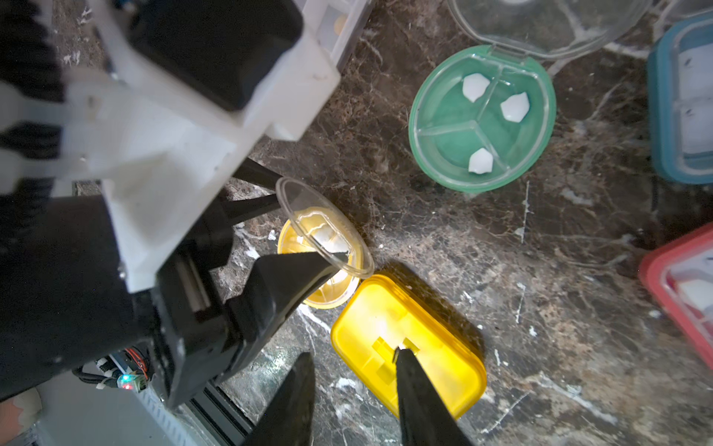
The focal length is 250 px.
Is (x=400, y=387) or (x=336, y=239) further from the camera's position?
(x=336, y=239)

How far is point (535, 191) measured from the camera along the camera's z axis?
0.148 m

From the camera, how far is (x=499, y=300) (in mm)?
162

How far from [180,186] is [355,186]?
5.16 inches

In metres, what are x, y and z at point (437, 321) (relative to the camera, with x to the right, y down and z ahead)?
(0.055, 0.063, 0.168)

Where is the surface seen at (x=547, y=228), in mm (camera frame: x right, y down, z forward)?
(113, 4, 147)

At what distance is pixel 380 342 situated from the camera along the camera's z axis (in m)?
0.175

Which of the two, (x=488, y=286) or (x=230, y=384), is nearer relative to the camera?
(x=488, y=286)

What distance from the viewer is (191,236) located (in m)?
0.091

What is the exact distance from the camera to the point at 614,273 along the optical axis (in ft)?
0.450

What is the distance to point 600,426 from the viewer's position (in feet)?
0.483

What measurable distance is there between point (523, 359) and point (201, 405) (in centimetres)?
34.4

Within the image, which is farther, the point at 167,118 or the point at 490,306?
the point at 490,306

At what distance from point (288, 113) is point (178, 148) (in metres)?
0.033

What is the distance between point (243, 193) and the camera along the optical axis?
237 mm

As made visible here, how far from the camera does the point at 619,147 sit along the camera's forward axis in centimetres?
13.1

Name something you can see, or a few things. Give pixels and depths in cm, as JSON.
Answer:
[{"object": "rectangular yellow pillbox", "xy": [435, 328], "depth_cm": 16.4}, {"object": "green pillbox", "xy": [482, 120], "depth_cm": 15.0}, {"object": "round yellow pillbox", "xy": [328, 297], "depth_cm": 19.7}]

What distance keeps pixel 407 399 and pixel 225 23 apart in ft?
0.334
